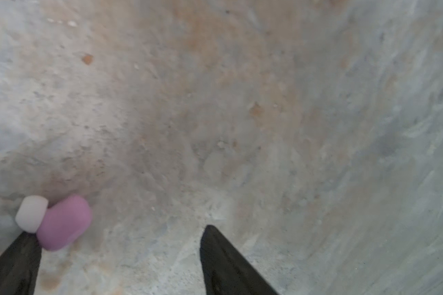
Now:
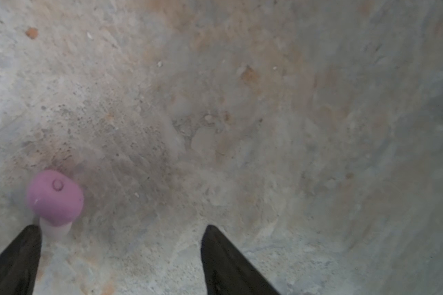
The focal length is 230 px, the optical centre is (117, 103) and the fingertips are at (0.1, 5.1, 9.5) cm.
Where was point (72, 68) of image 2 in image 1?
[117, 94]
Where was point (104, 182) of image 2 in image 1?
[128, 197]
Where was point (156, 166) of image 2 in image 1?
[173, 184]
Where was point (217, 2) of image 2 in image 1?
[241, 48]
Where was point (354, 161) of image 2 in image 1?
[321, 184]
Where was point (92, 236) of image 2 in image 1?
[109, 246]
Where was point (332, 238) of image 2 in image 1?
[298, 247]
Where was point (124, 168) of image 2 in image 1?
[146, 184]
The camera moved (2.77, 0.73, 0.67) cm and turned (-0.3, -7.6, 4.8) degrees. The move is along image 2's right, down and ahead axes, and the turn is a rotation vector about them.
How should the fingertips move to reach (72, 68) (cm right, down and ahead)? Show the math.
Match in image 1: (117, 94)
Lens distortion: small
Without the rotation = (117, 94) rotated by (0.3, 7.6, -4.8) degrees = (147, 91)
Parallax in x = 147 - 72 = 75 px
Pixels from centre = 147 - 117 = 30 px
Depth = (focal length * move right - pixels from centre * move ahead) / parallax = (230 * 2.77 - 30 * 0.67) / 75 = (637.1 - 20.1) / 75 = 617 / 75 = 8.2 cm
Right of the camera = (x - centre x) * depth / focal length = (72 - 117) * 8.2 / 230 = -1.6 cm
Down from the camera = (y - centre y) * depth / focal length = (68 - 103) * 8.2 / 230 = -1.2 cm
From the fingertips = (right, down, depth) - fingertips = (-1.6, -1.2, 8.2) - (0.1, 5.1, 9.5) = (-1.7, -6.3, -1.3) cm
Would the fingertips close on that exact spot? no
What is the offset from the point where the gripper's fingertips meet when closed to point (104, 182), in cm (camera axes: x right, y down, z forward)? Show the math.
Match in image 1: (128, 197)
Lens distortion: small
Without the rotation = (128, 197) rotated by (0.3, 7.6, -4.8) degrees = (167, 195)
Parallax in x = 167 - 104 = 63 px
Pixels from centre = 167 - 117 = 50 px
Depth = (focal length * move right - pixels from centre * move ahead) / parallax = (230 * 2.77 - 50 * 0.67) / 63 = (637.1 - 33.5) / 63 = 603.6 / 63 = 9.6 cm
Right of the camera: about -0.5 cm
Down from the camera: about 3.1 cm
From the fingertips = (right, down, depth) - fingertips = (-0.5, 3.1, 9.6) - (0.1, 5.1, 9.5) = (-0.6, -2.0, 0.1) cm
Would the fingertips close on that exact spot? maybe
